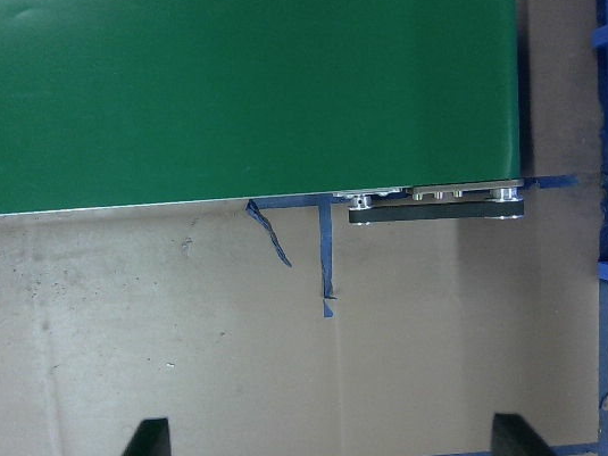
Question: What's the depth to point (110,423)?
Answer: 45.9cm.

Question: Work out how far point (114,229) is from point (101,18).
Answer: 16.8cm.

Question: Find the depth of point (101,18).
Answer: 36.0cm.

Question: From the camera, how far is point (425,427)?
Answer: 47.1cm.

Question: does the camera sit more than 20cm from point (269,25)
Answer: Yes.

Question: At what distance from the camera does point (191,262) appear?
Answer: 44.9cm.

